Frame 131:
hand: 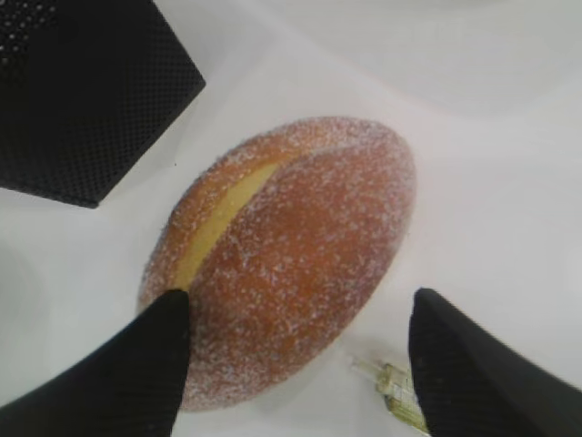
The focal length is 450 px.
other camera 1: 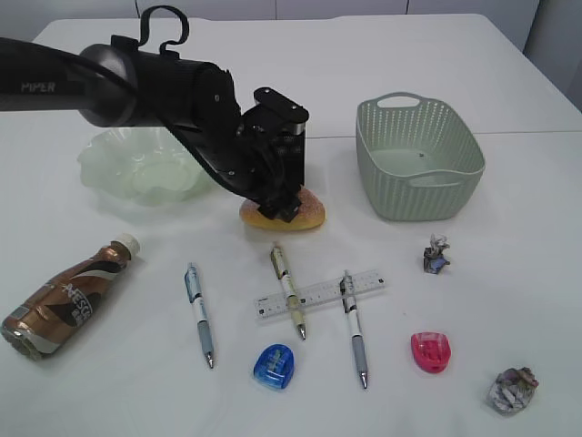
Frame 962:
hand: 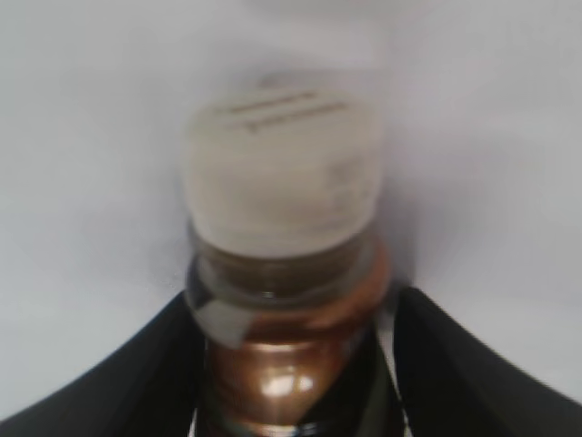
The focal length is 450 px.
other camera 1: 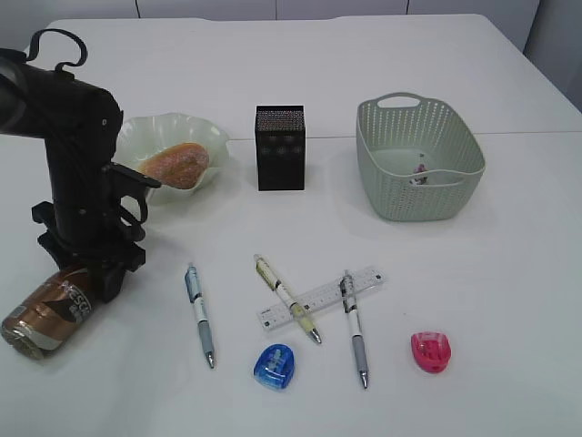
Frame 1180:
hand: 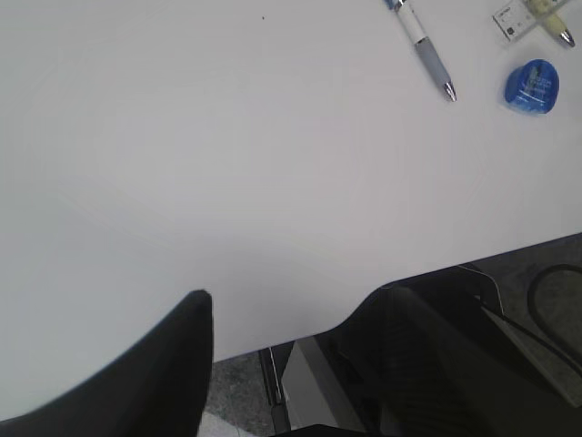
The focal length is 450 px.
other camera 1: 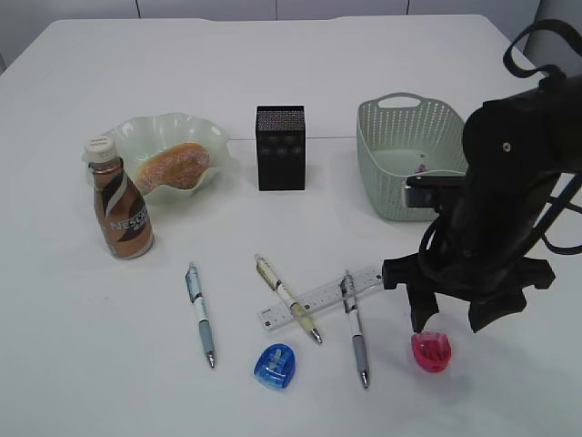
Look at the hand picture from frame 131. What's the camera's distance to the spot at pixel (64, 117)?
About 13.4 cm
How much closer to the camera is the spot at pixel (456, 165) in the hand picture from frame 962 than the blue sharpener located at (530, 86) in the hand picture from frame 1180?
26.0 cm
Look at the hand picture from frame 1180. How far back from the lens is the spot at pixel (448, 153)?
About 36.7 cm
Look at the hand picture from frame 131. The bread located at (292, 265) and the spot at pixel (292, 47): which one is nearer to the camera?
The bread located at (292, 265)
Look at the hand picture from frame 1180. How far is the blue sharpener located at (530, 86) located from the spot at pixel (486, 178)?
About 8.0 cm
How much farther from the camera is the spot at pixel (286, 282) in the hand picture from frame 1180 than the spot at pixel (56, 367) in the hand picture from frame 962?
19.3 cm
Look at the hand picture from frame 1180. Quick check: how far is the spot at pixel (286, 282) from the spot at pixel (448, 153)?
About 16.9 cm
